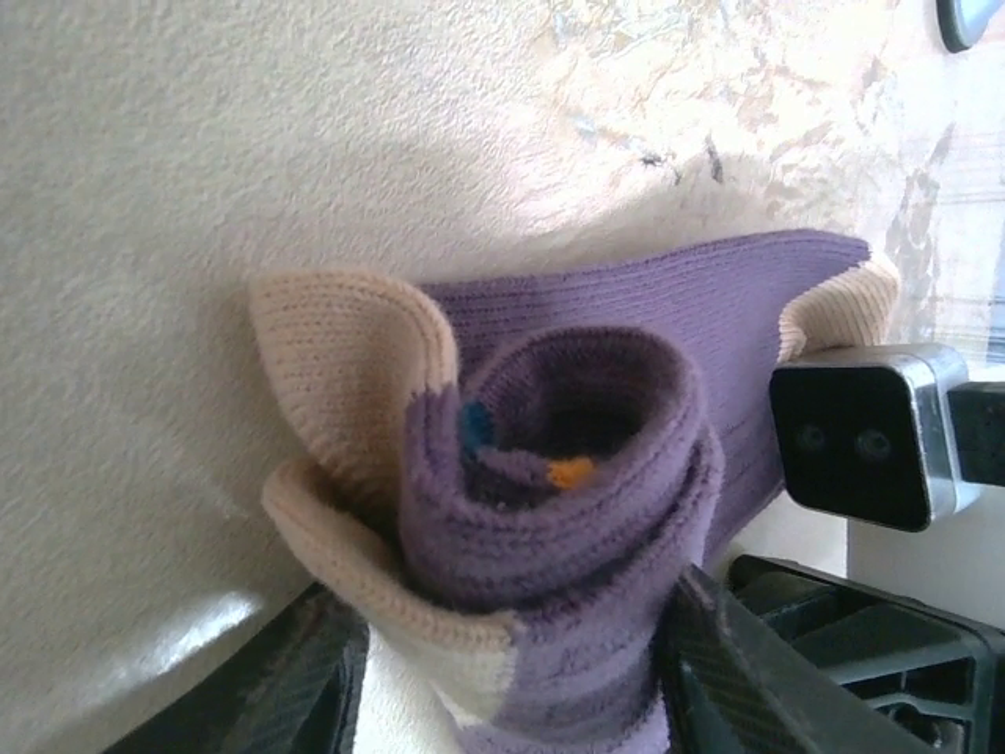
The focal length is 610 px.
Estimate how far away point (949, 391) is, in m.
0.140
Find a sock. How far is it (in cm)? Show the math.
Position in the image: (553, 479)
Edge pixels: (267, 482), (683, 566)
Apparent span = √((683 - 267)² + (566 - 482)²) = 424 px
Actual span ≈ 5.4 cm
Distance from the camera = focal length × actual span / apparent span = 610 × 5.4 / 424 = 7.8 cm
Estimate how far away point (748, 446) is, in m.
0.159
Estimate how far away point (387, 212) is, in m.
0.092
